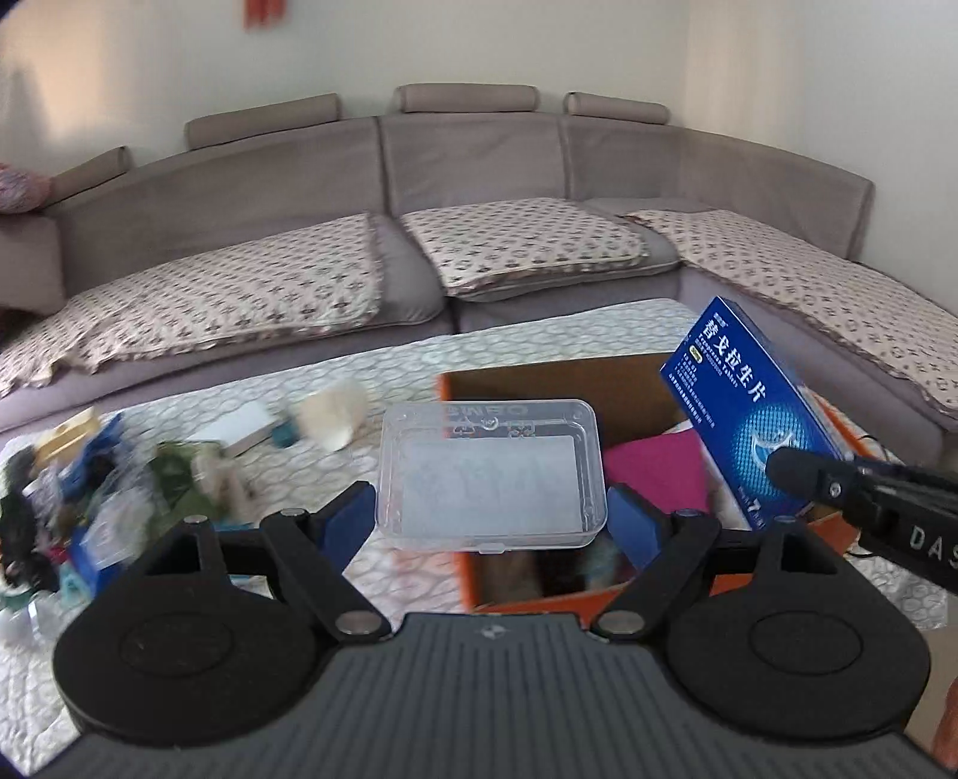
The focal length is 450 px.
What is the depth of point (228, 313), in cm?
70.7
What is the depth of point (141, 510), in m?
0.25
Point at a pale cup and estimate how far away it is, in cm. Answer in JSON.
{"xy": [333, 419], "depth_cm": 34.9}
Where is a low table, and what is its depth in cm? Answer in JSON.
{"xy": [390, 372], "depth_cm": 45.5}
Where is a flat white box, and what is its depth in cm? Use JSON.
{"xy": [245, 434], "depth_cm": 35.3}
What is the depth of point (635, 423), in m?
0.34
